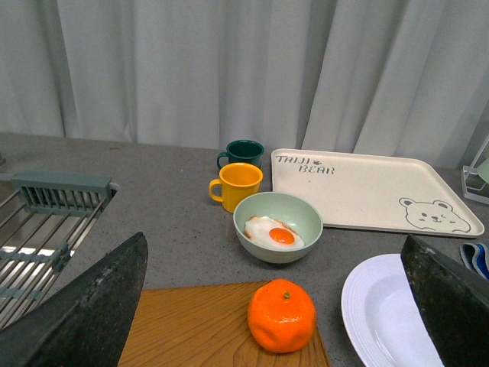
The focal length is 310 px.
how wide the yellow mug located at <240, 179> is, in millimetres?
Approximately 89 millimetres.
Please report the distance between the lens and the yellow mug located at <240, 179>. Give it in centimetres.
Looks like 57.3 centimetres.
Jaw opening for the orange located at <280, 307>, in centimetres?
Best guess: 7.3 centimetres.
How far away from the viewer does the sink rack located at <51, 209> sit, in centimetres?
63.9 centimetres, roughly.
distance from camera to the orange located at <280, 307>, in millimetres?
Roughly 320 millimetres from the viewpoint.
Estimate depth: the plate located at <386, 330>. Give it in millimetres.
It's 375 millimetres away.
